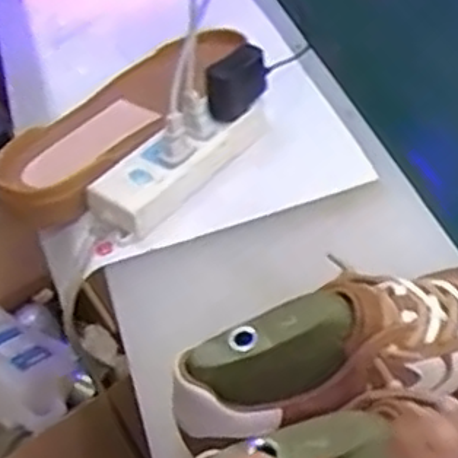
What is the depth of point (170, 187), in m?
0.643
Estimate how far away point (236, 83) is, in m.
0.664
